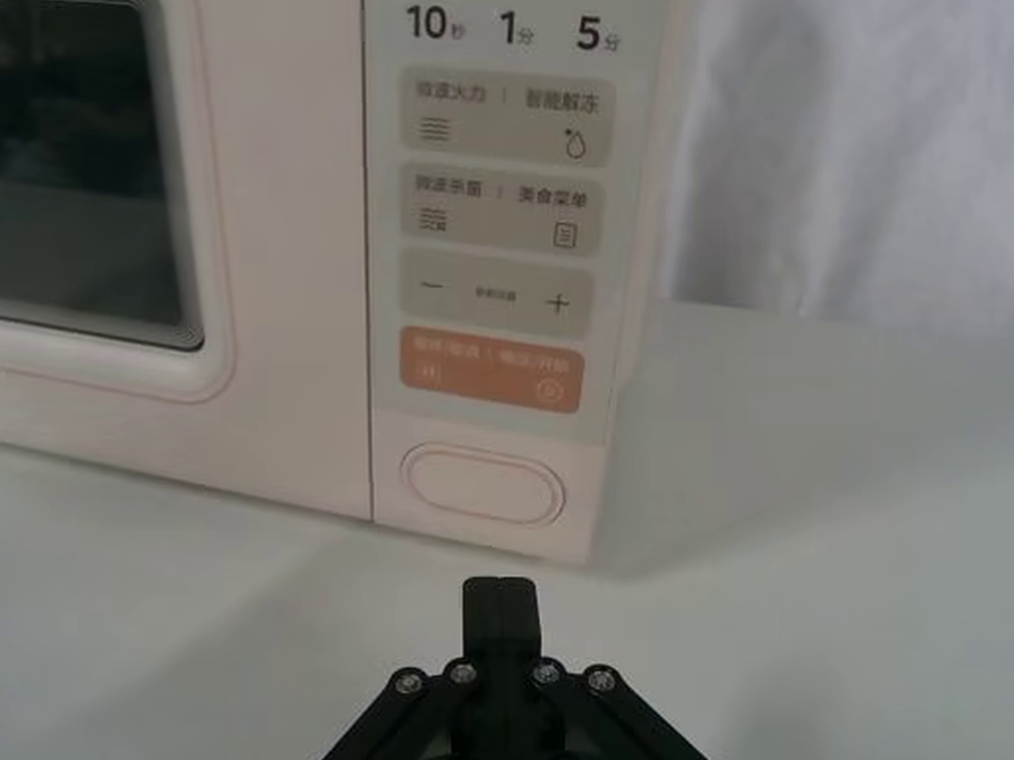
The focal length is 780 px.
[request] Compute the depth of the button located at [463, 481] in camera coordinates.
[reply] roughly 27.0 centimetres
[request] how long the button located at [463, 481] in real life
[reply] roughly 5.7 centimetres
